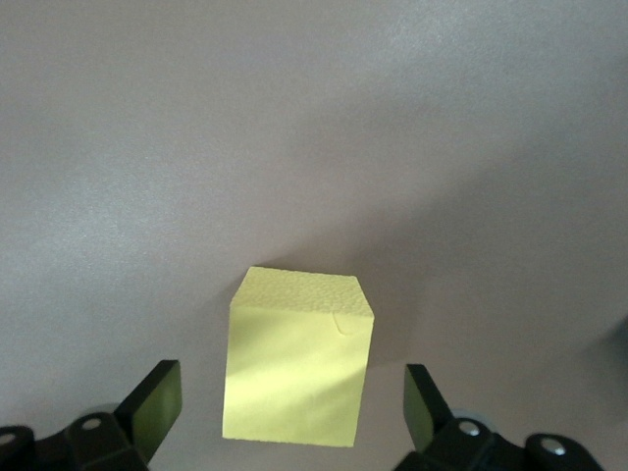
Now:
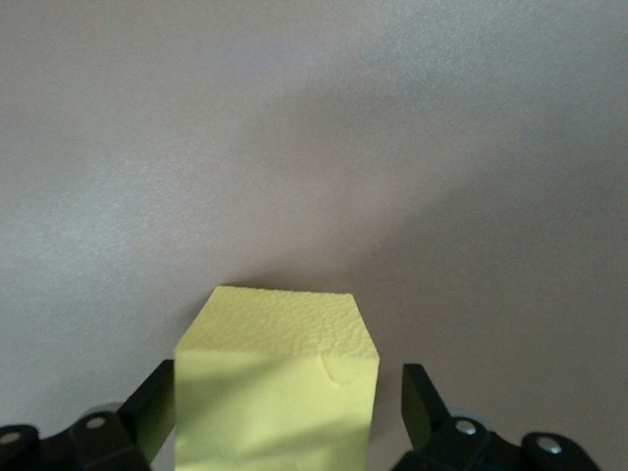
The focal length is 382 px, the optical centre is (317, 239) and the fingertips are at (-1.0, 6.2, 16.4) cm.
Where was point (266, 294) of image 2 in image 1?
[289, 274]
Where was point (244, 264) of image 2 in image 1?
[271, 251]
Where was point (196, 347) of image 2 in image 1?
[245, 304]
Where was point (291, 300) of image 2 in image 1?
[309, 278]
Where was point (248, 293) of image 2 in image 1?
[275, 273]
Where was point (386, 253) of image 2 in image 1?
[385, 244]
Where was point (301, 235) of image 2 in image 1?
[317, 229]
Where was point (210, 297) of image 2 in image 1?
[246, 274]
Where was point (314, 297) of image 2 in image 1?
[326, 277]
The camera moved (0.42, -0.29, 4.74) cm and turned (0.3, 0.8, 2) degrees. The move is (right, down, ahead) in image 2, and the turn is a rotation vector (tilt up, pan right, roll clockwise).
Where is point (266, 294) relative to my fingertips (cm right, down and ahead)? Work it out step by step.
In image 1: (289, 274)
Lens distortion: small
Corrected for the turn = (289, 274) rotated by (-0.3, -0.8, -2) degrees = (285, 277)
Disparity in x = 285 - 266 = 19 px
Pixels from centre = 285 - 317 = -32 px
Depth = (focal length * move right - pixels from centre * move ahead) / disparity = (382 * 0.42 - (-32) * 4.74) / 19 = (160.44 - (-151.68)) / 19 = 312.12 / 19 = 16.4 cm
Right of the camera = (x - centre x) * depth / focal length = (266 - 317) * 16.4 / 382 = -2.2 cm
Down from the camera = (y - centre y) * depth / focal length = (294 - 239) * 16.4 / 382 = 2.4 cm
Offset = (right, down, depth) - fingertips = (-2.2, 2.4, 16.4) - (-1.0, 6.2, 16.4) = (-1.2, -3.8, 0.0) cm
Would the fingertips close on that exact spot? no
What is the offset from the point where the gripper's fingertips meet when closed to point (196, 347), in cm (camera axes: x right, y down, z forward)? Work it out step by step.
In image 1: (245, 304)
Lens distortion: small
Corrected for the turn = (245, 304) rotated by (-0.3, -0.8, -2) degrees = (242, 309)
Disparity in x = 242 - 196 = 46 px
Pixels from centre = 242 - 317 = -75 px
Depth = (focal length * move right - pixels from centre * move ahead) / disparity = (382 * 0.42 - (-75) * 4.74) / 46 = (160.44 - (-355.5)) / 46 = 515.94 / 46 = 11.2 cm
Right of the camera = (x - centre x) * depth / focal length = (196 - 317) * 11.2 / 382 = -3.5 cm
Down from the camera = (y - centre y) * depth / focal length = (347 - 239) * 11.2 / 382 = 3.2 cm
Offset = (right, down, depth) - fingertips = (-3.5, 3.2, 11.2) - (-1.0, 6.2, 16.4) = (-2.5, -3.0, -5.2) cm
Would the fingertips close on that exact spot? no
